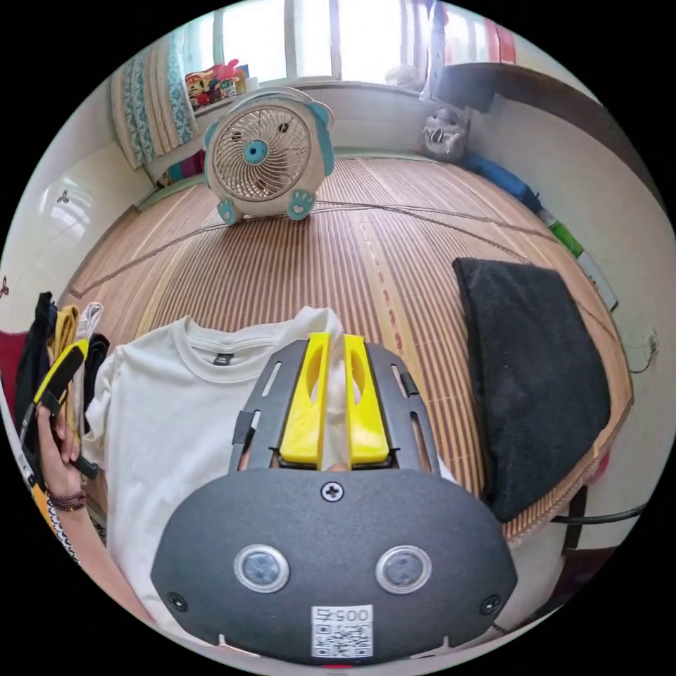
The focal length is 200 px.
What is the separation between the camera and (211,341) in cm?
25.8

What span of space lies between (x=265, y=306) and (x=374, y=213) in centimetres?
34.9

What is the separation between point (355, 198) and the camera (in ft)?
1.516

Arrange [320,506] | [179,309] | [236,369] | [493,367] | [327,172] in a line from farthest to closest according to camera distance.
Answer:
[327,172] → [179,309] → [236,369] → [493,367] → [320,506]

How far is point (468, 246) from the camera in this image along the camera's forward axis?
0.360 metres

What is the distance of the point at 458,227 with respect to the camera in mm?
401

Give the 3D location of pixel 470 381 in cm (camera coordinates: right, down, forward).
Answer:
(17.2, 5.2, 22.4)

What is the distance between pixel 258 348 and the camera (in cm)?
25.5

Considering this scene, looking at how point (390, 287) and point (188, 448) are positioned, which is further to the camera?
point (390, 287)

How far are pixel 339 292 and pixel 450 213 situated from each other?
0.446 m

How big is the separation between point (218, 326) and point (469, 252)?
0.504 meters

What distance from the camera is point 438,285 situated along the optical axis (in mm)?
299

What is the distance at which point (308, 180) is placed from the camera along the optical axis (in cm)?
33.7

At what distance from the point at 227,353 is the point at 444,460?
31.4cm

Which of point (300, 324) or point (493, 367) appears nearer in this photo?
point (493, 367)

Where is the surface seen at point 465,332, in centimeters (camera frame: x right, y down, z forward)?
(18.6, -1.4, 25.9)

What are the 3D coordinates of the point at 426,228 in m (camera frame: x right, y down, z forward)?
(0.198, -0.259, 0.385)

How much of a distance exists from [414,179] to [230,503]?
0.917 m

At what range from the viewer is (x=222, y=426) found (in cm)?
20.6

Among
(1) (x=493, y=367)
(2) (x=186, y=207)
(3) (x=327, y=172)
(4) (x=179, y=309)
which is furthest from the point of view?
(2) (x=186, y=207)

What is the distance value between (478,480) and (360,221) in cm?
51.1

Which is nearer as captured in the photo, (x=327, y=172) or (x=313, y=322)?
(x=313, y=322)

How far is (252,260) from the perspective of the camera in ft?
1.118
